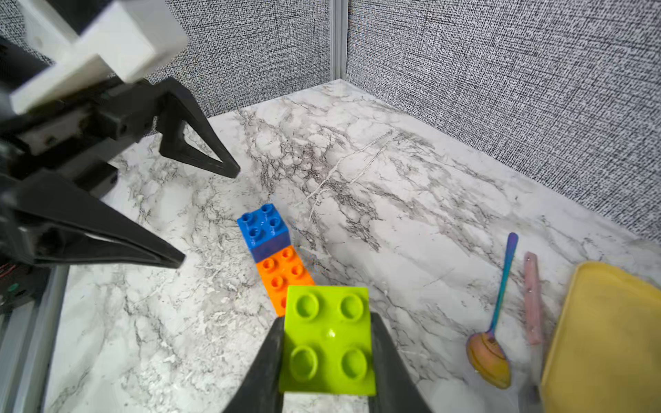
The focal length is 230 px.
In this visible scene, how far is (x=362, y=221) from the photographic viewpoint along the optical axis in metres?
0.371

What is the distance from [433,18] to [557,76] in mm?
269

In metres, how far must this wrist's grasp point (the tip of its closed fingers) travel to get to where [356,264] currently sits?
0.231

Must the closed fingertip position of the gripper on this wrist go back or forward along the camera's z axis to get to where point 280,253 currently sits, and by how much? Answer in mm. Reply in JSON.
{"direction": "forward", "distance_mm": 93}

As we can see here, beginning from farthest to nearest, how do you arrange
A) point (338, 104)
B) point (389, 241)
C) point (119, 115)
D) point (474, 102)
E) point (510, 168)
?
point (338, 104), point (474, 102), point (510, 168), point (389, 241), point (119, 115)

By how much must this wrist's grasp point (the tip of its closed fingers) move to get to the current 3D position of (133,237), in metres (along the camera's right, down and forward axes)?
(-0.112, -0.030, 0.041)

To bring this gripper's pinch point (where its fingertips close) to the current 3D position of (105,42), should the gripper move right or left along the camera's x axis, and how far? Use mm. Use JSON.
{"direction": "left", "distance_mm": 90}

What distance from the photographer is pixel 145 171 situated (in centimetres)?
48.9

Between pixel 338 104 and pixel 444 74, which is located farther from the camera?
pixel 338 104

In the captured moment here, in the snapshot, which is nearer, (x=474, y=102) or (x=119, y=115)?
(x=119, y=115)

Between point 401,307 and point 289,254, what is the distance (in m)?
0.172

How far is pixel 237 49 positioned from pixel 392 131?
49.1cm

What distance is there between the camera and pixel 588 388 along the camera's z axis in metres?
0.216

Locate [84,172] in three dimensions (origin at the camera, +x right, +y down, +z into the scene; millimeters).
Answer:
(-159, -17, 154)

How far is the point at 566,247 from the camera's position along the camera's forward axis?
0.321 meters

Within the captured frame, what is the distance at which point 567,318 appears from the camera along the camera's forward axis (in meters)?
0.256

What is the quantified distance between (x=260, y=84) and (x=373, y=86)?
14.19 inches

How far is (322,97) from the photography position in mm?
708

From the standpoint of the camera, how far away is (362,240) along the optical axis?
1.132 feet

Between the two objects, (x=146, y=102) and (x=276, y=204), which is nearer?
(x=146, y=102)

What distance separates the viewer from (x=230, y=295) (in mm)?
298

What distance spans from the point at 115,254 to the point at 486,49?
0.606m

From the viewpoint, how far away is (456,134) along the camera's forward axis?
0.536 m

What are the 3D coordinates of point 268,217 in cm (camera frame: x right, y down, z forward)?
(-4.4, 1.3, 18.9)

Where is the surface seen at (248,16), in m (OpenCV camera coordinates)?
(-0.202, -0.471, 0.635)

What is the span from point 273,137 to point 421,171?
1.124 feet

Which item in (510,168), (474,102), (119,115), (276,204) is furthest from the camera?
(474,102)
